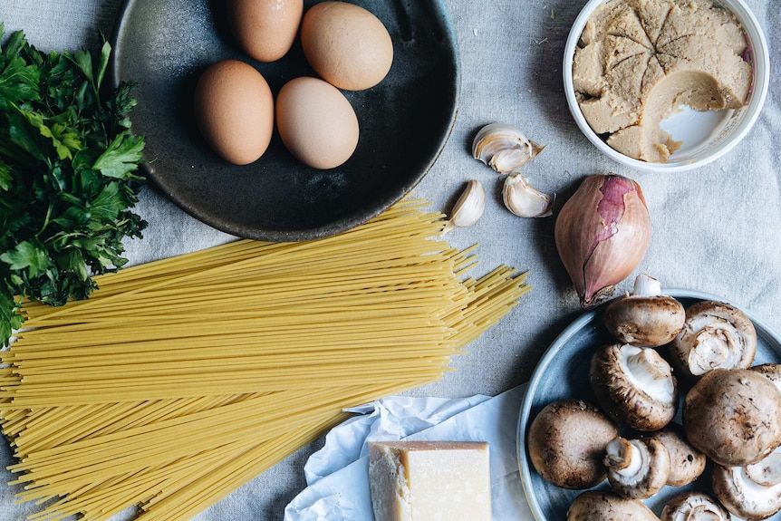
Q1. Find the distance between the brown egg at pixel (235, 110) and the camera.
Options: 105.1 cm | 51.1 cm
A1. 51.1 cm

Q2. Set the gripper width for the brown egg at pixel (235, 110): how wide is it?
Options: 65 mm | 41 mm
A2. 41 mm

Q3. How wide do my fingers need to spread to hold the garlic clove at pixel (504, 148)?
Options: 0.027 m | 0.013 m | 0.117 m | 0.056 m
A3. 0.027 m

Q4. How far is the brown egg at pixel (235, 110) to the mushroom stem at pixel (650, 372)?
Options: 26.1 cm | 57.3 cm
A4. 26.1 cm

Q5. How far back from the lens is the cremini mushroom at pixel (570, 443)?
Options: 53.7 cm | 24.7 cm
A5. 53.7 cm

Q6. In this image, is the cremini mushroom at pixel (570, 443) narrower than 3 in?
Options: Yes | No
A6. Yes

